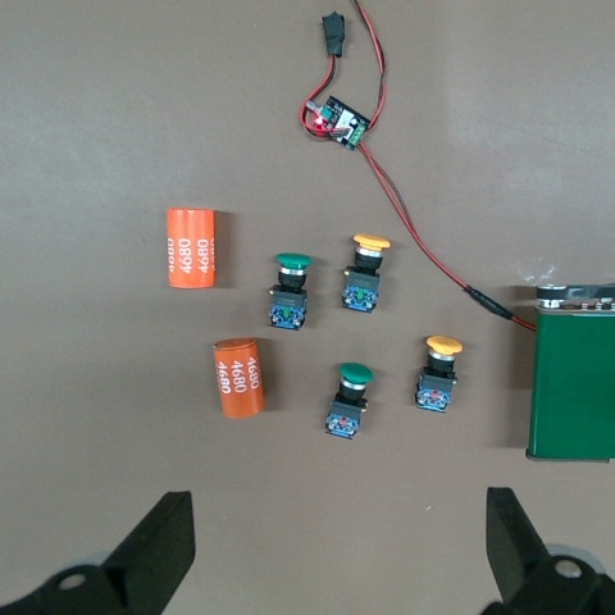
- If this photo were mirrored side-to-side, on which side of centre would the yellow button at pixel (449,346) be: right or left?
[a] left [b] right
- a
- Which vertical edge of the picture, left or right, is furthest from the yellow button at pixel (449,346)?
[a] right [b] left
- b
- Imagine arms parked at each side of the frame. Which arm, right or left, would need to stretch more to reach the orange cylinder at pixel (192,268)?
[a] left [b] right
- b
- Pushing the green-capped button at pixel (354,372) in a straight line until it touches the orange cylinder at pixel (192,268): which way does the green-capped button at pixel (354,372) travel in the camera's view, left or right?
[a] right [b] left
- b
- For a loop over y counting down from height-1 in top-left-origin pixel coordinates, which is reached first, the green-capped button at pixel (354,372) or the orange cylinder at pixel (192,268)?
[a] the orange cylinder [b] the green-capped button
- b
